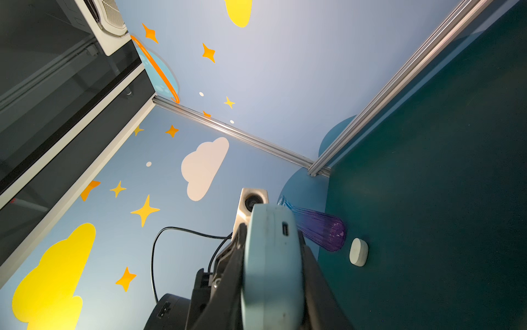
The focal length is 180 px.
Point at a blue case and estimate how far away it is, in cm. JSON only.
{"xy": [273, 286], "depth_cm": 7.1}
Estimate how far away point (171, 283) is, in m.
0.65
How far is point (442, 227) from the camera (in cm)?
31.1
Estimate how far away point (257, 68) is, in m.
0.63
